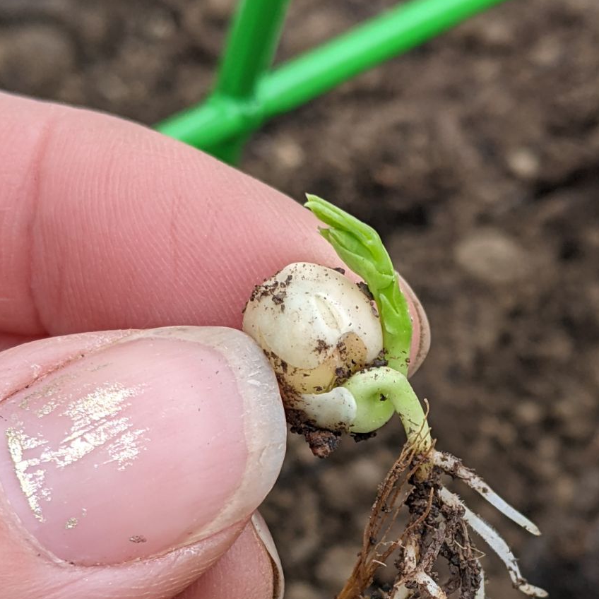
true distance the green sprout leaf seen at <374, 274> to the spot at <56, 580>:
2.5 centimeters.
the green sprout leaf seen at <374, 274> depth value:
7.7 centimeters.
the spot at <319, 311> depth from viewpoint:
7.6 centimeters.
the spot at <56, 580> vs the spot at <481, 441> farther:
The spot at <481, 441>.
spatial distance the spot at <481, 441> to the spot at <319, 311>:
3.6 centimeters.
